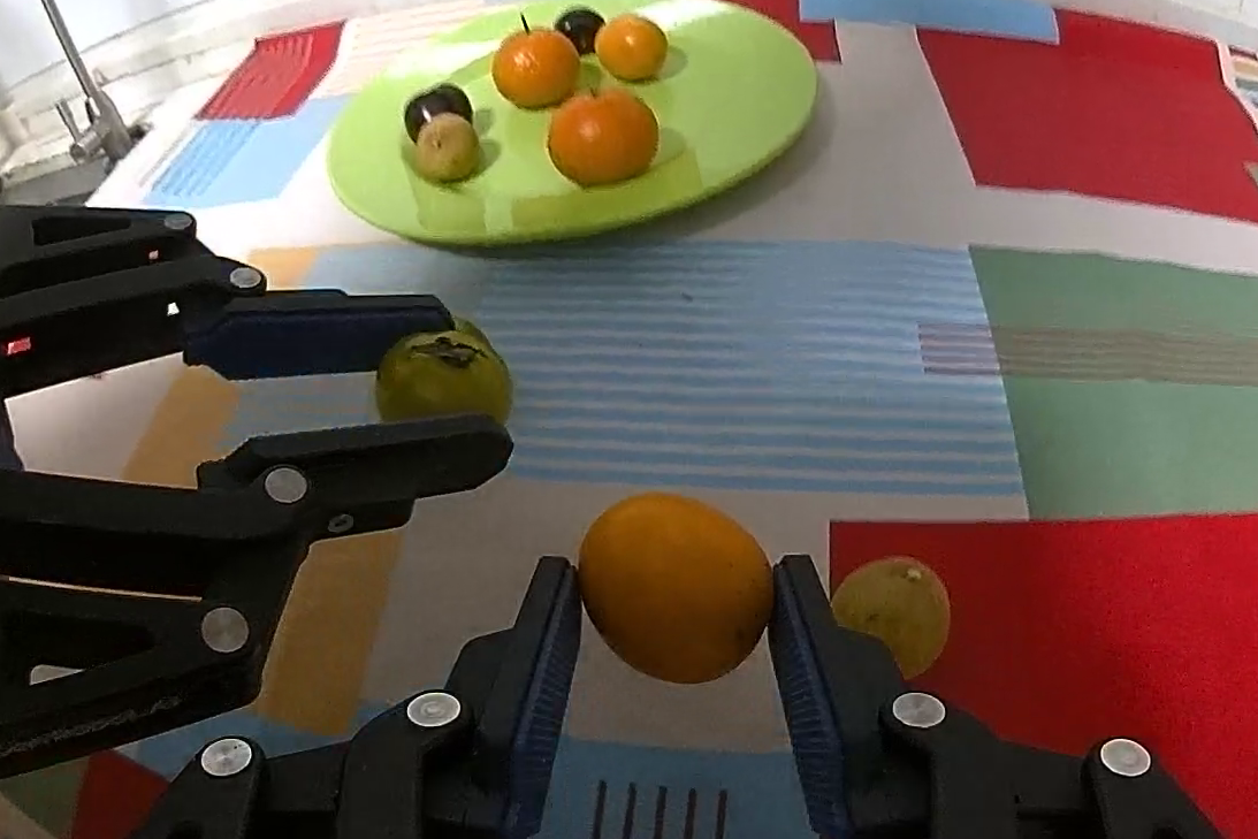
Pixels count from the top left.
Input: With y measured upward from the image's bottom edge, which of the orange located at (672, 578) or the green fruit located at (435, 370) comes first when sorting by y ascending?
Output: The orange.
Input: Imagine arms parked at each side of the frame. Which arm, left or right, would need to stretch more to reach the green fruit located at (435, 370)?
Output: Right.
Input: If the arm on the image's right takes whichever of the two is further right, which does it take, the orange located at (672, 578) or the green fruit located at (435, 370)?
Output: The orange.
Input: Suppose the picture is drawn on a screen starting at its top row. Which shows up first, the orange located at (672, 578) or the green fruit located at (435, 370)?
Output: The green fruit.
